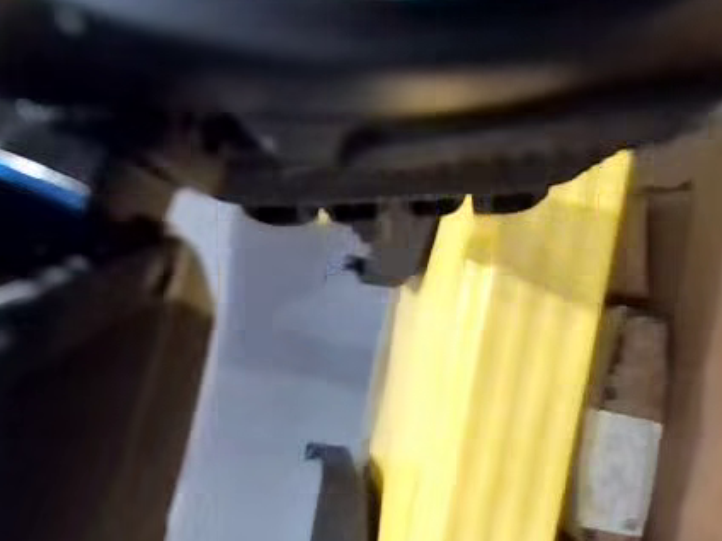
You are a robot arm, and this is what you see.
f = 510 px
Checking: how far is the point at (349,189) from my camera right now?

Close to 7.0 cm.

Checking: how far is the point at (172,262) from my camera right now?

Close to 6.2 cm.

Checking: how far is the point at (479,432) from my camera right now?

Close to 16.3 cm.

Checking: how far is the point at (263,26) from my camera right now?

Close to 4.7 cm.

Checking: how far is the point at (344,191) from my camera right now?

Close to 7.1 cm.

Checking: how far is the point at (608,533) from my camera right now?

Close to 36.7 cm.

